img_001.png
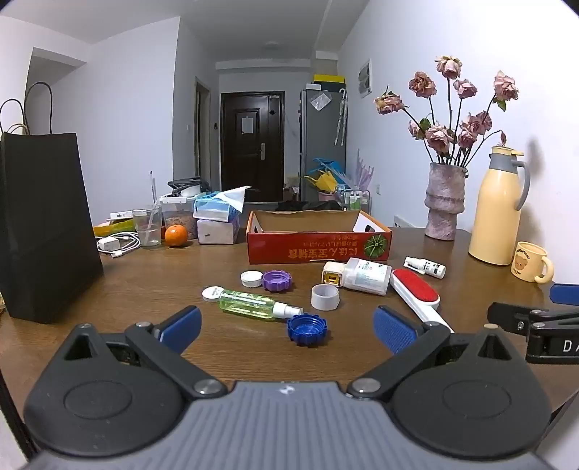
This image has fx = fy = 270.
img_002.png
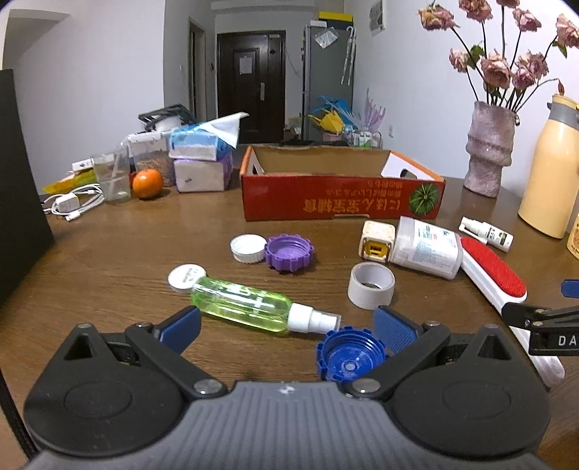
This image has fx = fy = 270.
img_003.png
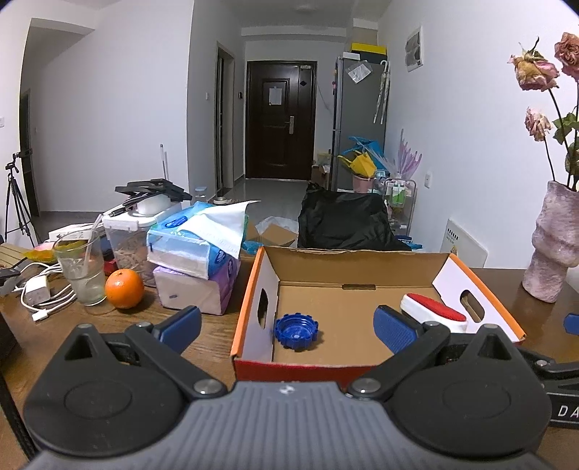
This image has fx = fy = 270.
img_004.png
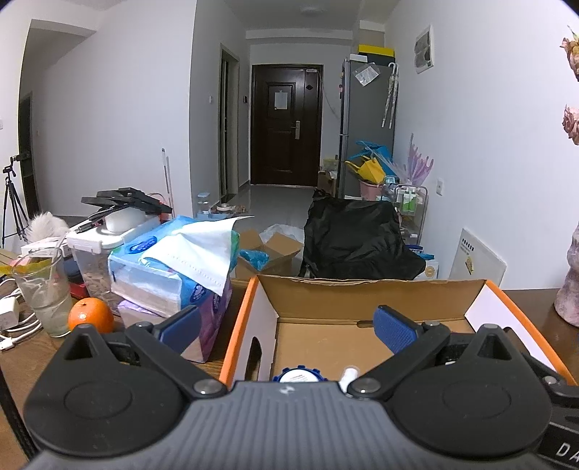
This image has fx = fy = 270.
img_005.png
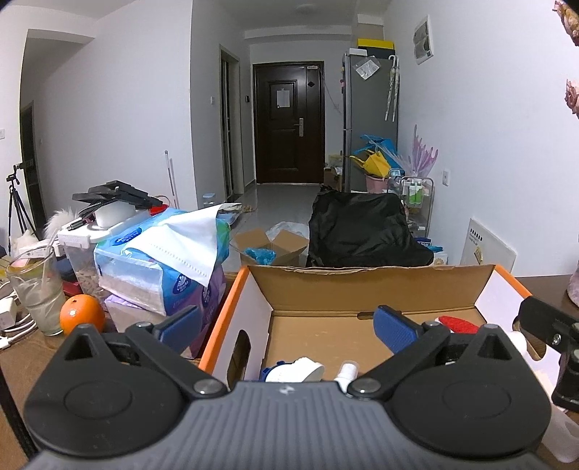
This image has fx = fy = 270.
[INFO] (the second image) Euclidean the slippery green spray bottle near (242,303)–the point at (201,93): 13.3 feet
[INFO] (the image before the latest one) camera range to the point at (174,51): 6.2 feet
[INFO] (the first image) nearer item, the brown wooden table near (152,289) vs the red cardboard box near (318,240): the brown wooden table
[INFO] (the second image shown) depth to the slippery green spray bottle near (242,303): 0.7 feet
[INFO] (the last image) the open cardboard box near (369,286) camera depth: 1.0 feet
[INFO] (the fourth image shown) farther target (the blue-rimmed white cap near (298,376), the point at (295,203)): the point at (295,203)
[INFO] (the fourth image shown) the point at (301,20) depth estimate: 9.7 feet
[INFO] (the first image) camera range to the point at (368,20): 6.0 feet
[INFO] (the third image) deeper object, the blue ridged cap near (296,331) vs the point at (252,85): the point at (252,85)
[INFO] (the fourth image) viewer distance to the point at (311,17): 9.3 feet
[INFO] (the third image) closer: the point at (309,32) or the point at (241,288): the point at (241,288)
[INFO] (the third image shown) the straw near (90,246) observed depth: 1.1 feet
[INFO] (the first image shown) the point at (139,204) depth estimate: 9.0 feet
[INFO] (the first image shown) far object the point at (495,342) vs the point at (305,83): the point at (305,83)
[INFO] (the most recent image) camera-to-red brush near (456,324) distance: 0.8 feet
